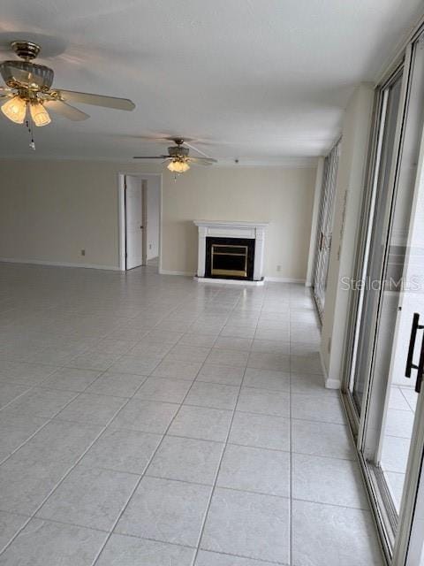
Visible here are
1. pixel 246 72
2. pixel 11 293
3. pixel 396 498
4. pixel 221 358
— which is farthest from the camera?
pixel 11 293

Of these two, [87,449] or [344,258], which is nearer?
[87,449]

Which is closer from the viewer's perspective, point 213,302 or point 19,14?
point 19,14

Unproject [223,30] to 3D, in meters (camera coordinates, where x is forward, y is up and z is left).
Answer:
(1.95, 1.33, -0.06)

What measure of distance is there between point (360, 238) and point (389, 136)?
0.71 meters

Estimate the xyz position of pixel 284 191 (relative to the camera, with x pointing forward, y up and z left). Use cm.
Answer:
(694, 171, -137)

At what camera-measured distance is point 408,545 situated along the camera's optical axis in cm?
132

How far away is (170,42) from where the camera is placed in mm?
2119

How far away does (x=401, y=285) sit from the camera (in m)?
1.85

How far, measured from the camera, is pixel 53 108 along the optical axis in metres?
2.46

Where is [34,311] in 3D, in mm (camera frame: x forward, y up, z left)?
(4754, -369, 2277)

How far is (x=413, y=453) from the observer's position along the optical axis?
4.26 ft

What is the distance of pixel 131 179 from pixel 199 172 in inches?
60.3

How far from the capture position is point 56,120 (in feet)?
13.7

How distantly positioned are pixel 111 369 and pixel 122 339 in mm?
756

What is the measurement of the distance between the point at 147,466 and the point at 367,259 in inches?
78.4

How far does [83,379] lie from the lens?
298 centimetres

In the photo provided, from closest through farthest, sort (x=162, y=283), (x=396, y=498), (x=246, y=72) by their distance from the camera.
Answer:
(x=396, y=498) → (x=246, y=72) → (x=162, y=283)

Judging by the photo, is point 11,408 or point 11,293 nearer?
point 11,408

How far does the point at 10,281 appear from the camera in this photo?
636 cm

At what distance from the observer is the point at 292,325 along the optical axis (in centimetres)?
459

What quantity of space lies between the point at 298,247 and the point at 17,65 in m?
5.67

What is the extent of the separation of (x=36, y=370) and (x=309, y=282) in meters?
5.16
